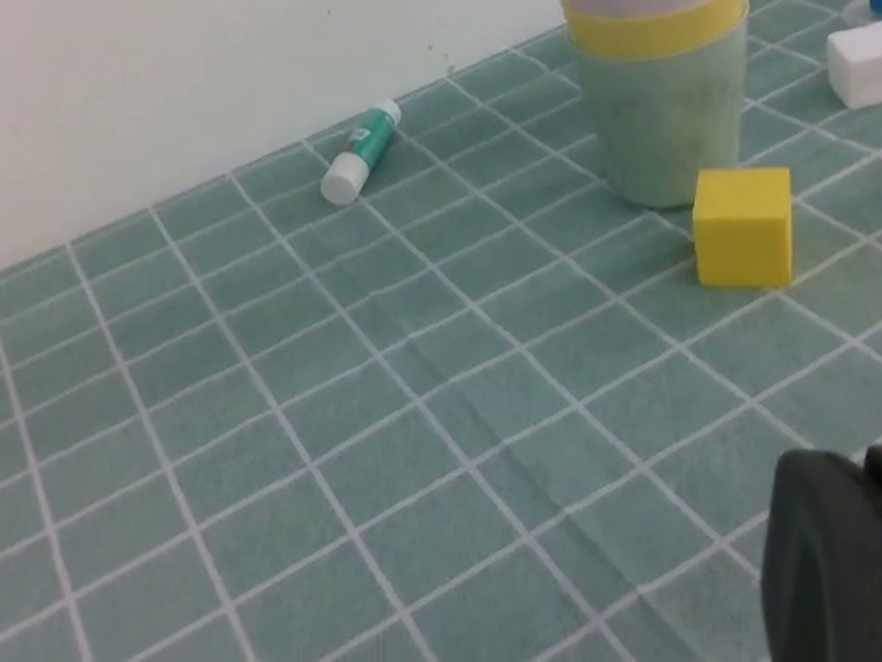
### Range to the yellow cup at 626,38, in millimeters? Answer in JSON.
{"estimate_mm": 417}

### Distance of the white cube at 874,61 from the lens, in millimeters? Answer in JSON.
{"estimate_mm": 503}

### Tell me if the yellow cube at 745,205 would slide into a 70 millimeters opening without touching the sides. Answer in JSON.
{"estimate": true}

